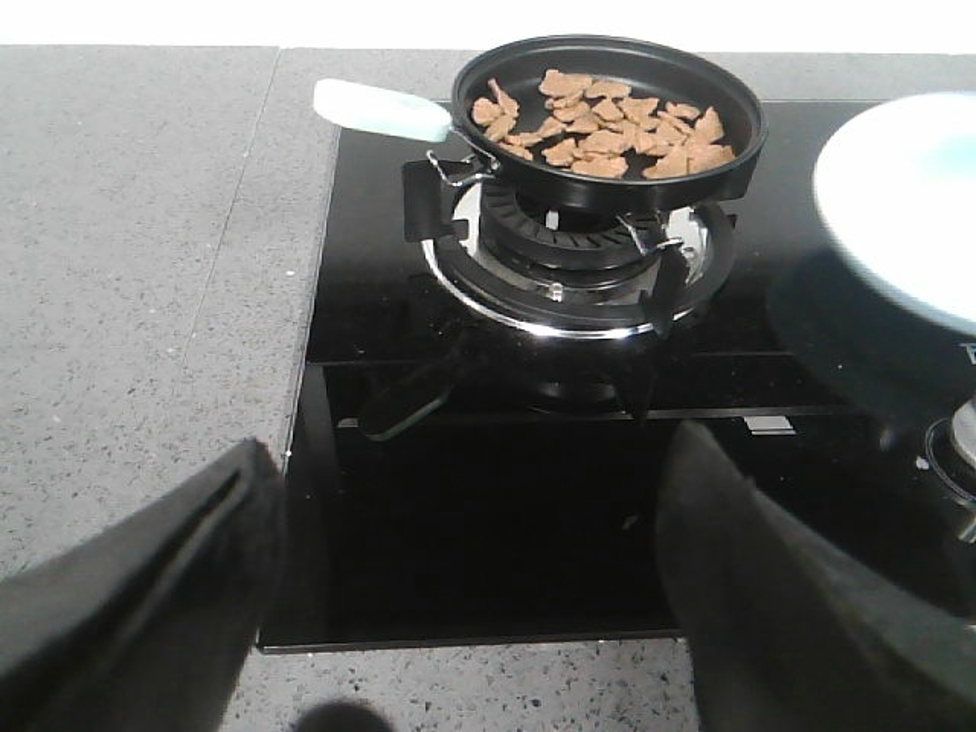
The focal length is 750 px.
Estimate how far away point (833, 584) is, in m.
0.078
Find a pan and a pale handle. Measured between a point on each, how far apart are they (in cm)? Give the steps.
Pan: pixel (673, 75), depth ≈ 44.7 cm
Pale handle: pixel (354, 105), depth ≈ 32.2 cm
Gap in the image plane ≈ 17.6 cm
Depth gap = 44.7 − 32.2 = 12.5 cm
Straight-line distance = √(gap in the image plane² + depth gap²) = √(17.6² + 12.5²) = 21.6 cm
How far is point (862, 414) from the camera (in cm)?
36.3
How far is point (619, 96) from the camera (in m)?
0.450
